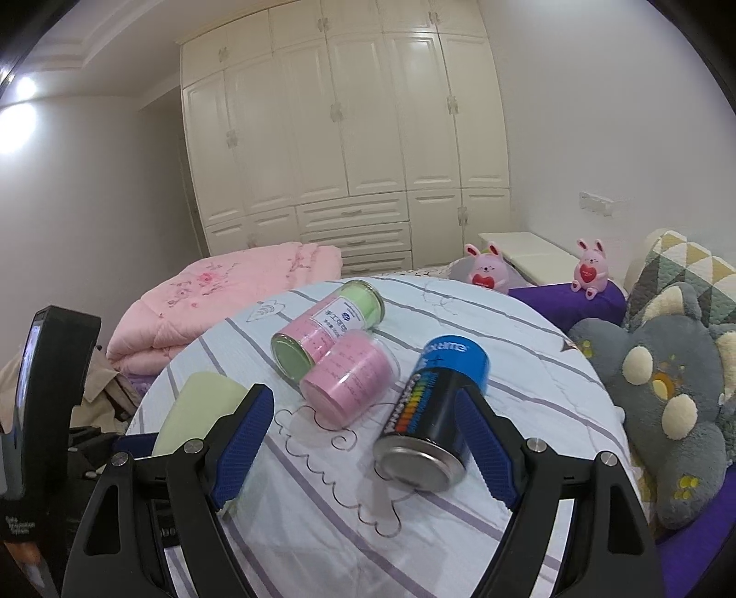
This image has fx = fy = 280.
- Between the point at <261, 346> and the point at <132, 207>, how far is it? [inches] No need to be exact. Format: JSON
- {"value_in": 116}
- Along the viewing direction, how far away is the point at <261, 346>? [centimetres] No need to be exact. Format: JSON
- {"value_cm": 37}
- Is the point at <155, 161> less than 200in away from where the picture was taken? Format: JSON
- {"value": true}
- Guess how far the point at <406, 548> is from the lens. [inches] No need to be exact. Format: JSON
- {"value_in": 5}
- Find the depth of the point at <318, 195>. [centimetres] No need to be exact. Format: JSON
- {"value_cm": 188}
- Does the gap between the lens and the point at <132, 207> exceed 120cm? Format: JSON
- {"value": true}
